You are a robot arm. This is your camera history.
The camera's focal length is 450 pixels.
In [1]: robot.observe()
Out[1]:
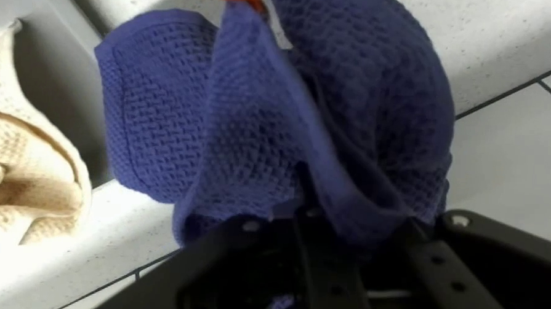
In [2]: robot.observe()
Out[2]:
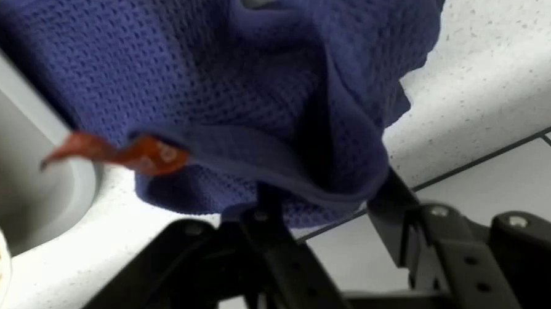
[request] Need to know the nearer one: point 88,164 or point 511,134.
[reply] point 88,164
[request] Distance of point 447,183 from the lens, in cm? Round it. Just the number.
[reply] 35
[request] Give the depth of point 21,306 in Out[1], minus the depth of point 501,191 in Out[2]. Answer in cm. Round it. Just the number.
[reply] 8
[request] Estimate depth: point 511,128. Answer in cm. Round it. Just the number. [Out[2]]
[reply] 34
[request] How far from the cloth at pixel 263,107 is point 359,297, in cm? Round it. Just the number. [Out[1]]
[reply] 7
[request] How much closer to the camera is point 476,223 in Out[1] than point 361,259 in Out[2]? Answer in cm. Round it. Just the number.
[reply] 22
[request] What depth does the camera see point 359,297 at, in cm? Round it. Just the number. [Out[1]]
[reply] 9
